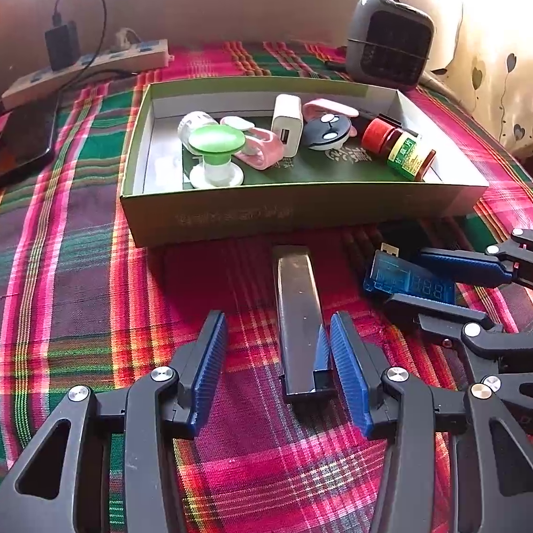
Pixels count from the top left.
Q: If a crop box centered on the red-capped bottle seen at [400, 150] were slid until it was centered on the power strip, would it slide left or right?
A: Left
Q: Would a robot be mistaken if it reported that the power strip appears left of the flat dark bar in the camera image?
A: No
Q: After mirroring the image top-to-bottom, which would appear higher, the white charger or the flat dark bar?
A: The flat dark bar
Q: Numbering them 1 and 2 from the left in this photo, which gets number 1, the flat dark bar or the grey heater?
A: The flat dark bar
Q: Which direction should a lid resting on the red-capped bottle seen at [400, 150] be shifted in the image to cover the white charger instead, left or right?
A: Left
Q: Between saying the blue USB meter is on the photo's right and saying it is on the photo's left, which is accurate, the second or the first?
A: The first
